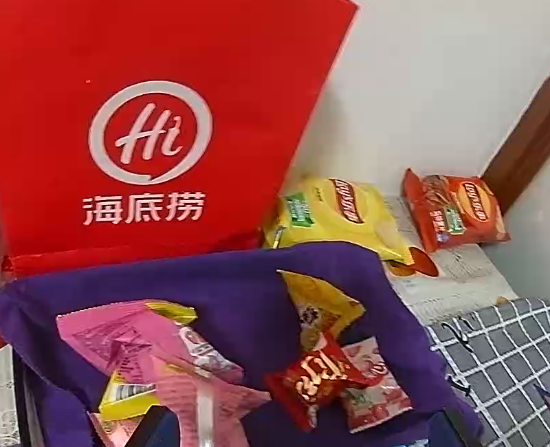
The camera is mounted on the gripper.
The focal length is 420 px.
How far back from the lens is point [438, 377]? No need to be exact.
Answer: 33cm.
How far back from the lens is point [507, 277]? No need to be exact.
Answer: 67cm.
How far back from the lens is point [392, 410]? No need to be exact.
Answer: 32cm.
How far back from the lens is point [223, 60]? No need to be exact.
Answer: 25cm.
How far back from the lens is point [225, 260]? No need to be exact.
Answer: 37cm.
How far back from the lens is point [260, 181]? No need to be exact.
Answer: 34cm.
